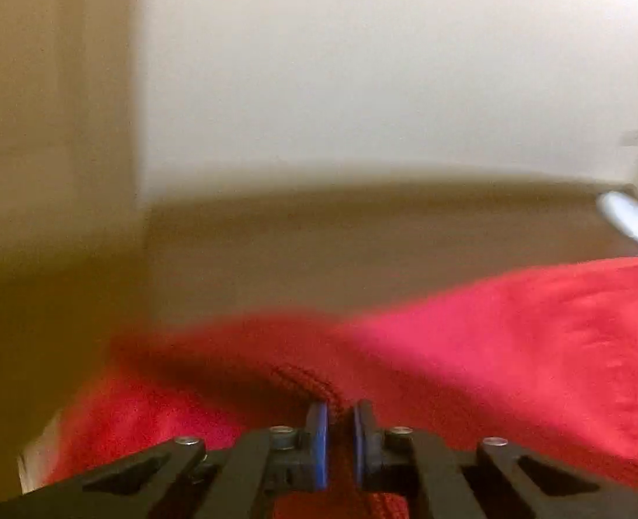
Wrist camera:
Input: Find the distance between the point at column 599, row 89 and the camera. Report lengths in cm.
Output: Seen from the camera, the point at column 599, row 89 lies at a depth of 125.2 centimetres.
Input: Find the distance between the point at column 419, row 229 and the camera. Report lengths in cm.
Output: Seen from the camera, the point at column 419, row 229 lies at a depth of 126.2 centimetres.
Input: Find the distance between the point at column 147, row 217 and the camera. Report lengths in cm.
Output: Seen from the camera, the point at column 147, row 217 lies at a depth of 110.1 centimetres.
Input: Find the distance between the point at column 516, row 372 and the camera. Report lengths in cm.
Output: Seen from the camera, the point at column 516, row 372 lies at a depth of 27.5 centimetres.
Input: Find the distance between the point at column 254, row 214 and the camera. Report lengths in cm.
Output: Seen from the camera, the point at column 254, row 214 lies at a depth of 121.3 centimetres.
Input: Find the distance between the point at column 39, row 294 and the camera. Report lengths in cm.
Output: Seen from the camera, the point at column 39, row 294 lies at a depth of 89.5 centimetres.
